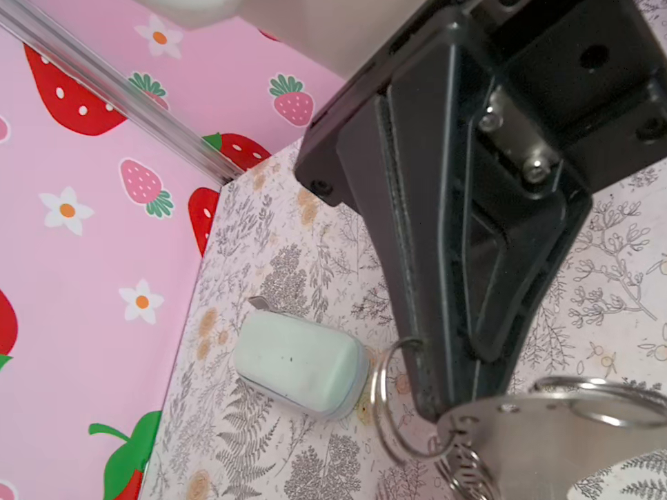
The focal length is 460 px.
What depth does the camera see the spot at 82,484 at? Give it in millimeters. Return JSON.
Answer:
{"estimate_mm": 587}
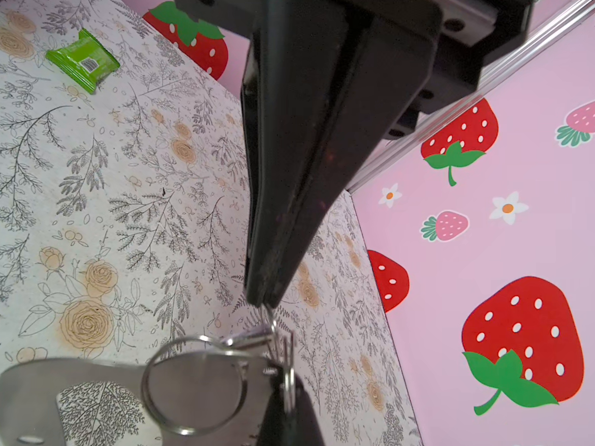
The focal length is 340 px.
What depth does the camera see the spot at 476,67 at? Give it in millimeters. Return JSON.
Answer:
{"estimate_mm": 109}
